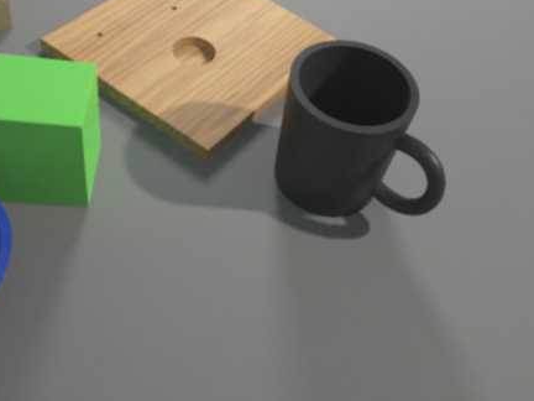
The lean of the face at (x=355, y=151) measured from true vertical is 2 deg.
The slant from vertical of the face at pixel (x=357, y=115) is 2 deg.
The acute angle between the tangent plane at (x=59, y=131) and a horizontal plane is 89 deg.
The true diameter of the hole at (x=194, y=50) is 1.1 inches.
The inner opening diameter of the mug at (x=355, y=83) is 2.4 inches.
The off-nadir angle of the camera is 38 deg.
